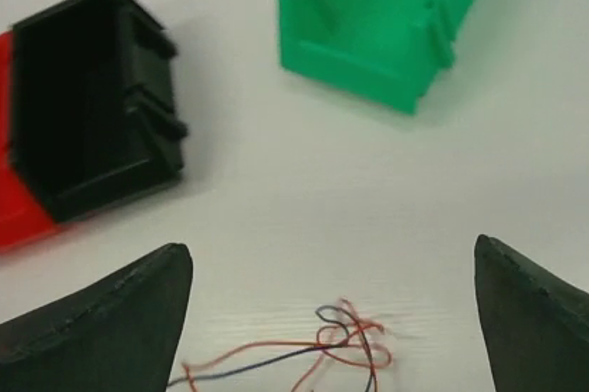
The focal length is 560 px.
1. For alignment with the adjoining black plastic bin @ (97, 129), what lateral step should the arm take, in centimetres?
Left 22.6 centimetres.
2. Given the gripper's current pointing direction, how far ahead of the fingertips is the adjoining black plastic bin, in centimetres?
Approx. 28.5 centimetres.
